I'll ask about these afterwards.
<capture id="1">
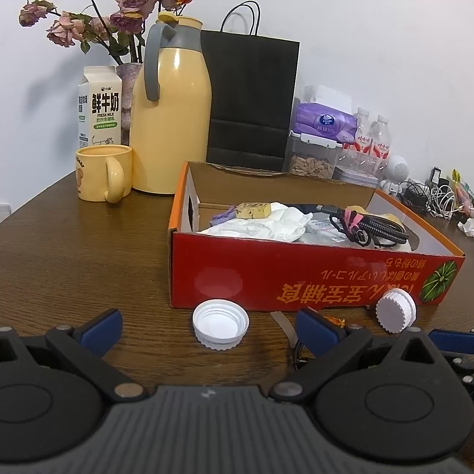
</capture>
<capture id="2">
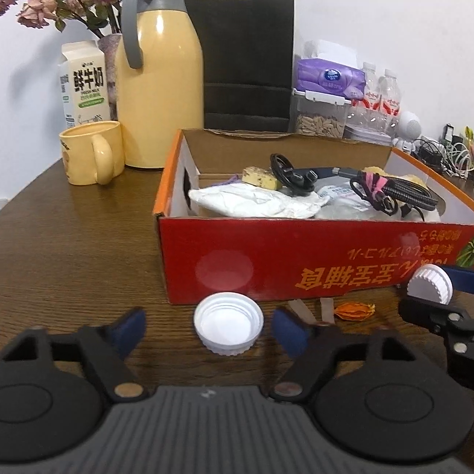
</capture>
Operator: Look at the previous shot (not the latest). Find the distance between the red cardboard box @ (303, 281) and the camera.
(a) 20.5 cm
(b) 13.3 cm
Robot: (a)
